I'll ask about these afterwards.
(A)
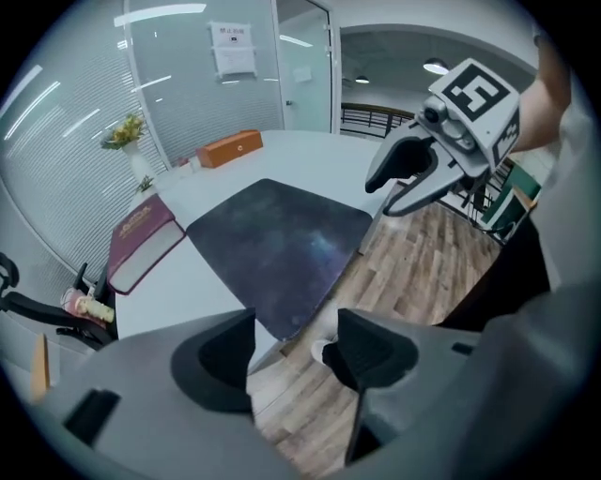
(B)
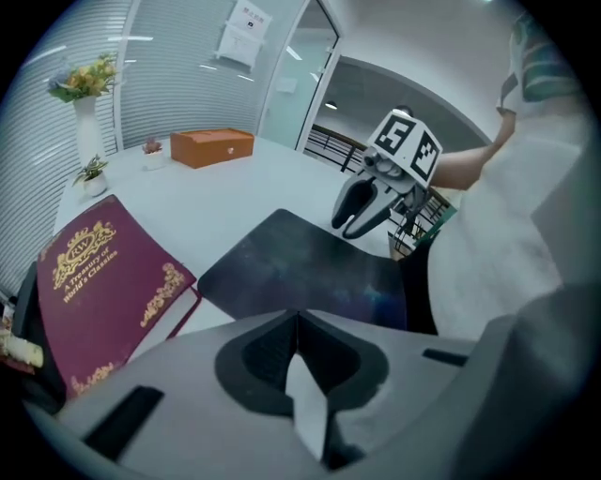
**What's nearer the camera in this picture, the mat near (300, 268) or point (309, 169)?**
Closer: the mat near (300, 268)

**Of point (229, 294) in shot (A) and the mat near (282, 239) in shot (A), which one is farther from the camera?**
The farther one is the mat near (282, 239) in shot (A).

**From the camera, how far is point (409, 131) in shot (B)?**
Somewhere near 12 centimeters.

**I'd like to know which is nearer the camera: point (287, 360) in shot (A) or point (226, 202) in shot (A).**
Point (226, 202) in shot (A), by the look of it.

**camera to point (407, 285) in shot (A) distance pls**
About 86 centimeters from the camera.

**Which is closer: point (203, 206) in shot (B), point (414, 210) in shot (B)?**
The nearer one is point (414, 210) in shot (B).

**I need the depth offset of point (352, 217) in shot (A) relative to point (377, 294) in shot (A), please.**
Roughly -65 centimeters.

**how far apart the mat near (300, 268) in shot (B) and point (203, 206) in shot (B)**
~20 centimeters

